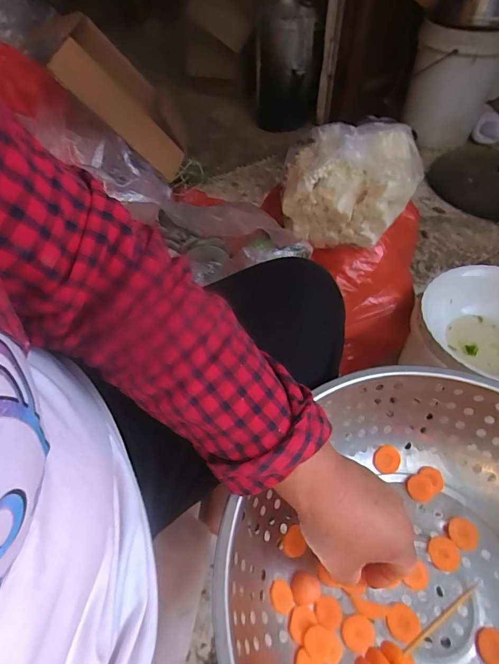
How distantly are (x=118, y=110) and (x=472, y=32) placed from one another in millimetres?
993

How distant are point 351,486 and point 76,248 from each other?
23.9cm

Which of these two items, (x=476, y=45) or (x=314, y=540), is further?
(x=476, y=45)

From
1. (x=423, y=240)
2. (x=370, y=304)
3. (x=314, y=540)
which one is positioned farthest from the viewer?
(x=423, y=240)

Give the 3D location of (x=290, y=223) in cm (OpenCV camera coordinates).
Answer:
(7.2, -19.2, 67.7)

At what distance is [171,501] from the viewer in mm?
404

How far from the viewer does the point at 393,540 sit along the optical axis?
0.903ft

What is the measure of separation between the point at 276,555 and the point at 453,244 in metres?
0.99

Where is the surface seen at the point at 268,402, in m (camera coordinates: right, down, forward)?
(0.013, 0.048, 0.261)

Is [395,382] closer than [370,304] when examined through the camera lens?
Yes

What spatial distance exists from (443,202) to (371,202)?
740 millimetres

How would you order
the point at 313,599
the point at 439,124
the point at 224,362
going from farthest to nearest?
1. the point at 439,124
2. the point at 313,599
3. the point at 224,362

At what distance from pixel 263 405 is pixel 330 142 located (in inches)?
20.01

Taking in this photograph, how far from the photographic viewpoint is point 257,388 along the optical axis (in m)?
0.26

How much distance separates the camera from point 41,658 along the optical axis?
0.573 ft

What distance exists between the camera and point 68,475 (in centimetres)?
21.5

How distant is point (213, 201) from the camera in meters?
1.12

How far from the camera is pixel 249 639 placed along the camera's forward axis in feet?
0.89

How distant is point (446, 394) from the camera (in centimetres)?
36.7

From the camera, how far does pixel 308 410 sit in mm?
267

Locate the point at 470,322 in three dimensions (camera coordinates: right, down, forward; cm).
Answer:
(38.5, -1.7, 66.8)

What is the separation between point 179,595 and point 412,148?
0.70 meters

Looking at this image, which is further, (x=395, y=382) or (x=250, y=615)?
(x=395, y=382)
